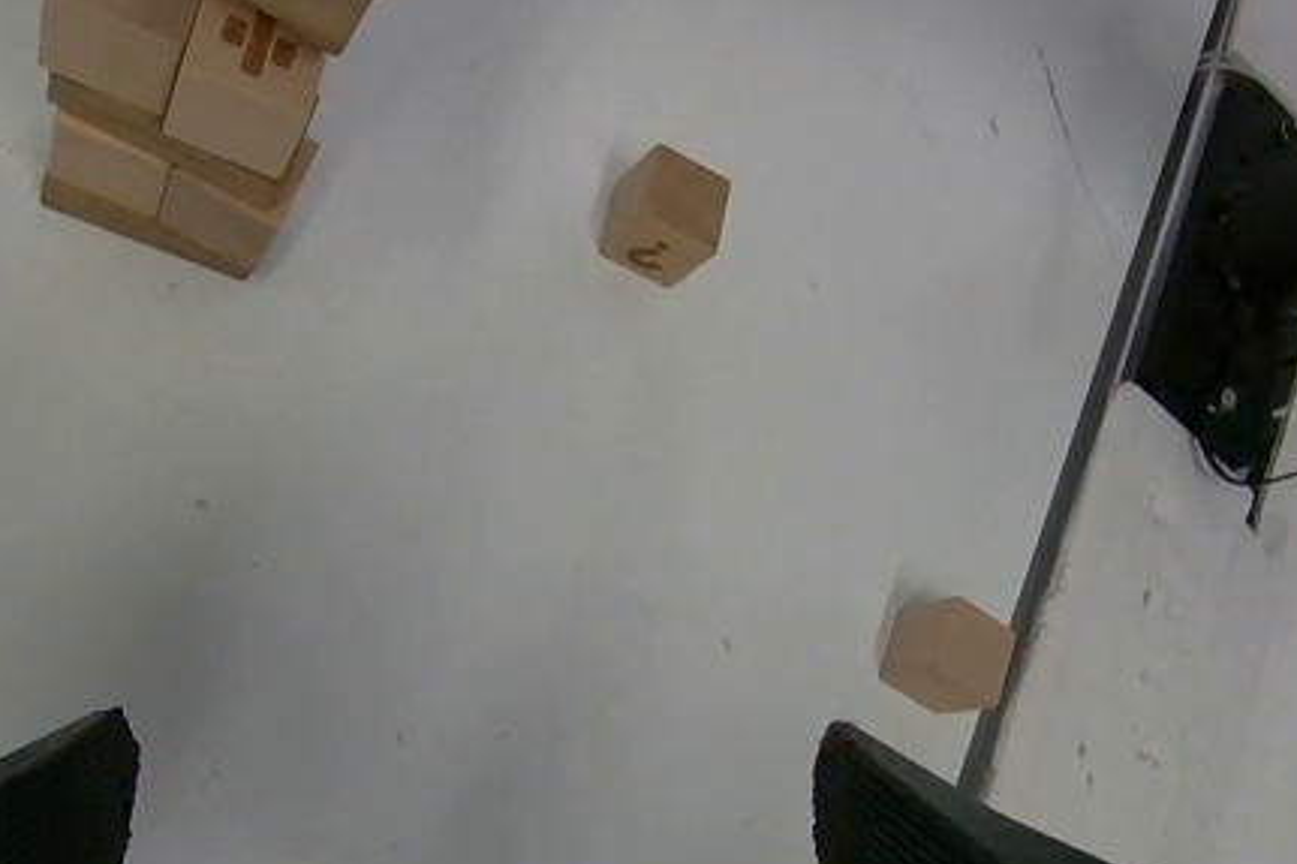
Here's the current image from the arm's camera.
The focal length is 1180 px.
If you rotated the image a full 360 degrees, which side of the plain wood block seen at (118,1) would the small cube seen at (669,206) be on, right or left?
Answer: right
Which has fewer pixel columns between it and the image's left edge: the small cube seen at (669,206) or the plain cube seen at (248,82)?
Answer: the plain cube
If a torch held at the camera lights two identical objects, which ends up lit more strongly, the plain wood block seen at (118,1) or the small cube seen at (669,206)?
Answer: the plain wood block
